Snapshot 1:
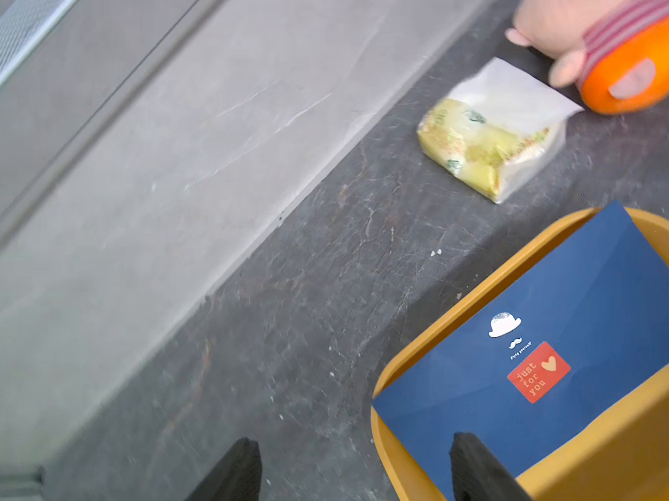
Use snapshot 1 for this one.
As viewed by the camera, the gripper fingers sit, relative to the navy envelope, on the left.
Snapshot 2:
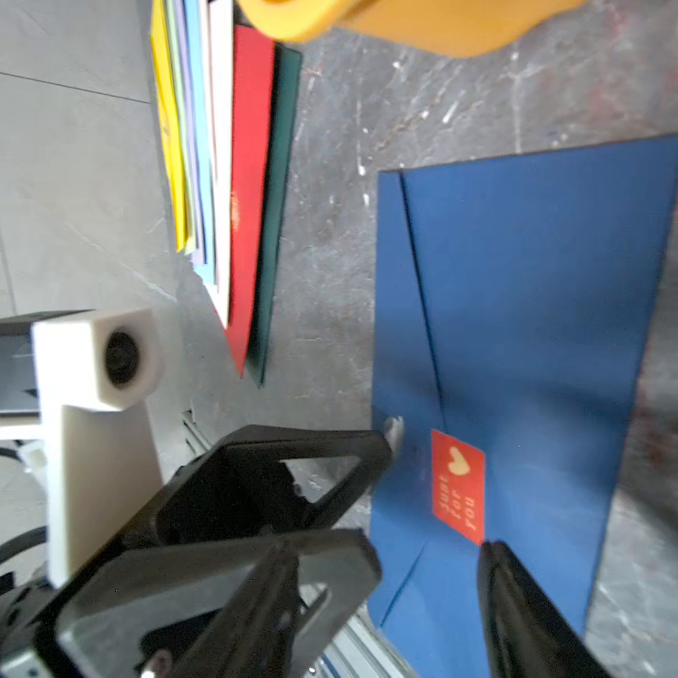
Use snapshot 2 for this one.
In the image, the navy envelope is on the right.
